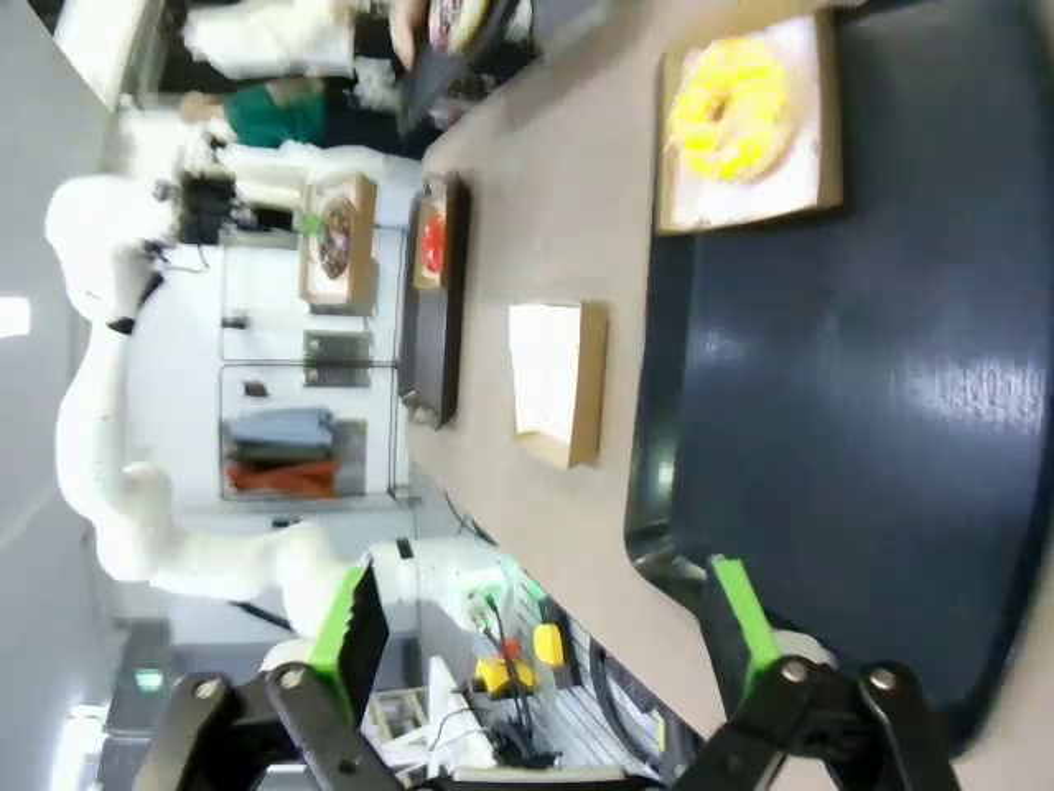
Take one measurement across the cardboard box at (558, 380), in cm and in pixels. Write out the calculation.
Physical size ≈ 14.5 cm
Edges: (558, 304), (558, 467)
Size in pixels = 467 - 304 = 163 px
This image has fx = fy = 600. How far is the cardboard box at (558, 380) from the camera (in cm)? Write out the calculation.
Distance from the camera = focal length * physical size / size in pixels = 600 * 14.5 / 163 = 53.4 cm
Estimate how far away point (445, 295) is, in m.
0.825
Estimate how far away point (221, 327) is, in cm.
359.3
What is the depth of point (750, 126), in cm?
29.0
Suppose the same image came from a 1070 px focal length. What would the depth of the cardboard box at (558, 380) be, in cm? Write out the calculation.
Distance from the camera = focal length * physical size / size in pixels = 1070 * 14.5 / 163 = 95.2 cm
